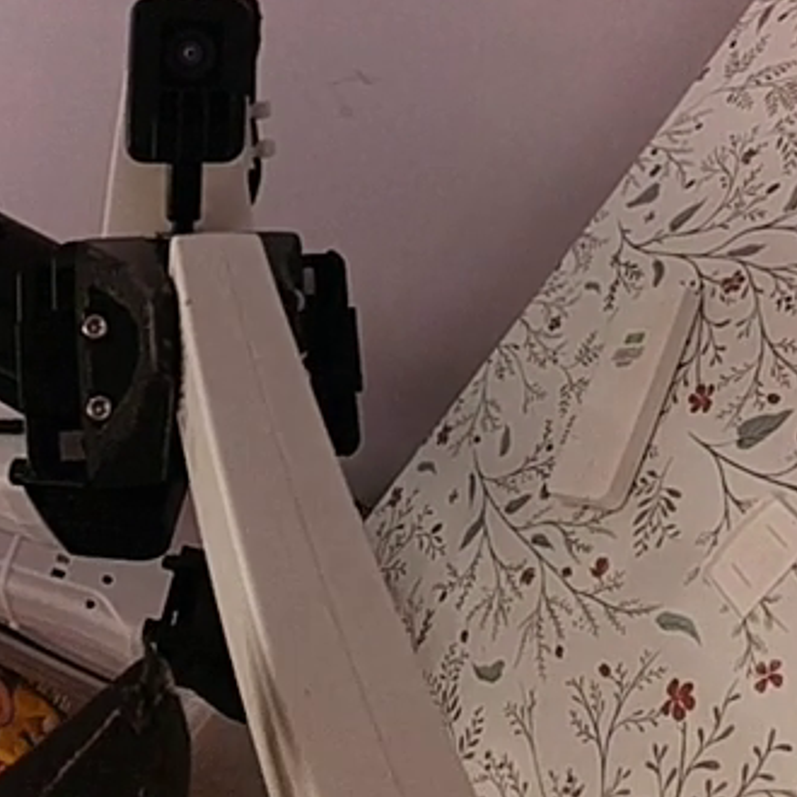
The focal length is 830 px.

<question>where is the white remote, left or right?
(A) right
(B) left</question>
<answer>(A)</answer>
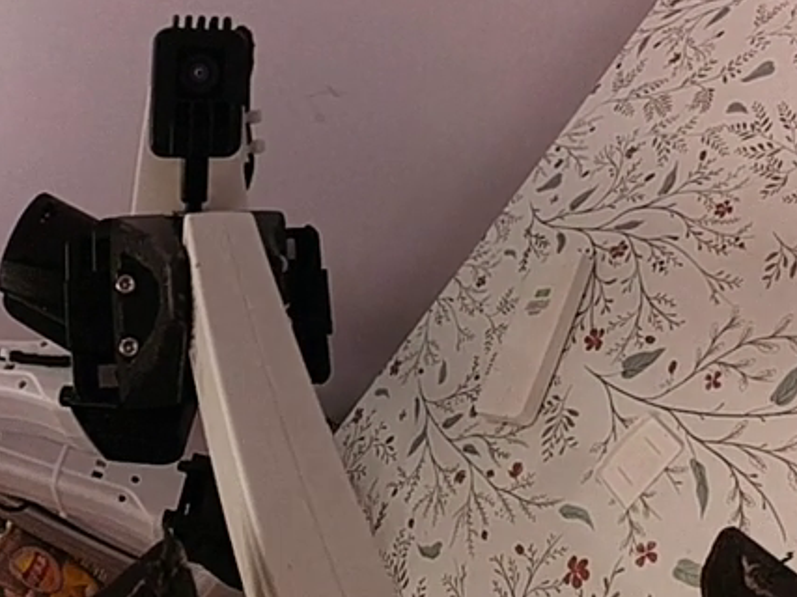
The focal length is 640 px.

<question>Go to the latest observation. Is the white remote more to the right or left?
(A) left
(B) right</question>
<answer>(B)</answer>
